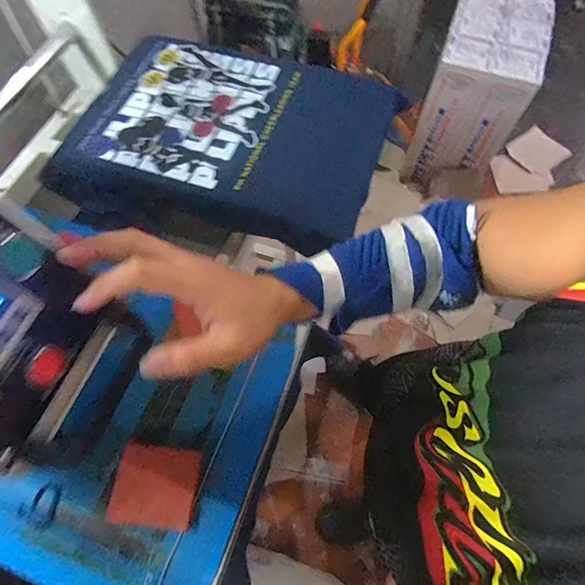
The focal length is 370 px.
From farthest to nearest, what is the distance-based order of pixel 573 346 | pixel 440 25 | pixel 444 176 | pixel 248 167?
pixel 440 25
pixel 444 176
pixel 248 167
pixel 573 346

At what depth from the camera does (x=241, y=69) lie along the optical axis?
2.717ft

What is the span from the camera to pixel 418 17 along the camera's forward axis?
1924 millimetres

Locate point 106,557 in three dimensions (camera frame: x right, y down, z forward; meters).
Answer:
(-0.205, 0.293, 0.412)

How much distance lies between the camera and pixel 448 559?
28.7 centimetres

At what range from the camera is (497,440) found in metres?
0.232

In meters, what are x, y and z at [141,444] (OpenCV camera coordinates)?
(-0.179, 0.181, 0.444)

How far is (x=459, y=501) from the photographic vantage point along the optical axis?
275 mm

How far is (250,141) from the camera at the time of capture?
0.740m

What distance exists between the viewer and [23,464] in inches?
10.87

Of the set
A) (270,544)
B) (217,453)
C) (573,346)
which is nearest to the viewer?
(573,346)

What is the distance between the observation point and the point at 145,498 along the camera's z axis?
1.372 ft

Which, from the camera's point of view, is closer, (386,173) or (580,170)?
(386,173)

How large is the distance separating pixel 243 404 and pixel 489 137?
143.5 centimetres

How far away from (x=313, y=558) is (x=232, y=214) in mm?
1137

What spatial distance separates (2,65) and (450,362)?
115.4cm

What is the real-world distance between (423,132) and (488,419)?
1.513 meters

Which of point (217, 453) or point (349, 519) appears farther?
point (349, 519)

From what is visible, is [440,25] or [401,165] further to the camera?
[440,25]

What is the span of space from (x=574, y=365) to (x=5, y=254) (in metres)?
0.340

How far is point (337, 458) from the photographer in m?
1.327

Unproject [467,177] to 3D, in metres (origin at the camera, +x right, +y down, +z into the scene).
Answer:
(0.743, -0.490, 1.588)

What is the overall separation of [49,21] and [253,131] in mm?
592
